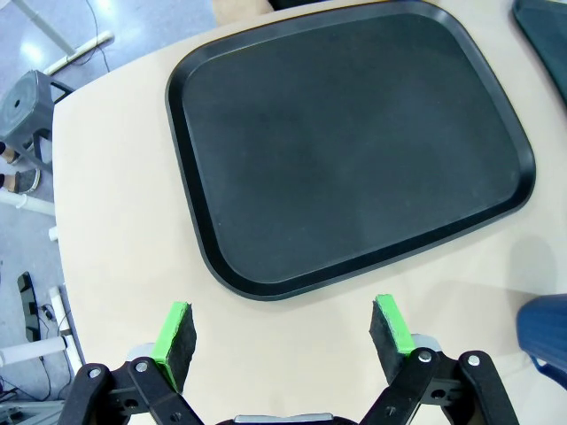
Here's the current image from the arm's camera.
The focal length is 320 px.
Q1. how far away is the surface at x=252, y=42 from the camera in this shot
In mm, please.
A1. 303

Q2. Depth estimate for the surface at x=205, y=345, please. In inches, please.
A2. 10.4

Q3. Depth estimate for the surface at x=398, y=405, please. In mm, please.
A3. 75

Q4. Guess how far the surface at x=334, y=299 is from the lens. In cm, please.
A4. 26.4

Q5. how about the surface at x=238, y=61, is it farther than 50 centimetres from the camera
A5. no

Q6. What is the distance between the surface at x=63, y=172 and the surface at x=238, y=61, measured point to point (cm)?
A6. 23.1

